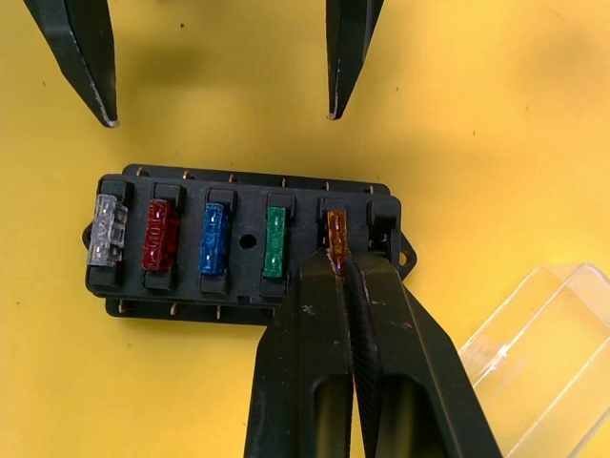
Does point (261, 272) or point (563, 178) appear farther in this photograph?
point (563, 178)

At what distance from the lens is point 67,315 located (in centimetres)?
11.9

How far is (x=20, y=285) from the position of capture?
0.118 m

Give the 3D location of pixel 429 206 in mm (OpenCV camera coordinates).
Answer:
(45, -7, 135)

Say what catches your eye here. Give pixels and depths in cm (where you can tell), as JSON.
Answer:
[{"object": "red fuse", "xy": [156, 234], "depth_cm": 9.8}, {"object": "black fuse box", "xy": [248, 243], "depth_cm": 10.8}, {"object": "orange fuse", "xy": [335, 227], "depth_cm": 10.6}, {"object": "clear cover", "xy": [543, 343]}, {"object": "grey fuse", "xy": [104, 230], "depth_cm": 9.6}, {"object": "green fuse", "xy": [274, 241], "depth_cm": 10.2}]

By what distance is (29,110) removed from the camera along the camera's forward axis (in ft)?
0.413

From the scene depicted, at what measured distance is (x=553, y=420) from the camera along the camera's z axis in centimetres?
12.5

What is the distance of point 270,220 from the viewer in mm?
103

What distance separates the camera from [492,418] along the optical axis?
12.4 centimetres

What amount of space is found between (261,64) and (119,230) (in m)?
0.079

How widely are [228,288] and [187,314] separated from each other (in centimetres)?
2.4

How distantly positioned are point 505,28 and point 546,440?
0.154 metres

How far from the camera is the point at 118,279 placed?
3.96 inches

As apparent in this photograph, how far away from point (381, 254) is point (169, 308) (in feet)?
0.224

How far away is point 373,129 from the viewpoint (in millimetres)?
137

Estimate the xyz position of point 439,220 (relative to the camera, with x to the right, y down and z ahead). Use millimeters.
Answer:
(49, -2, 135)
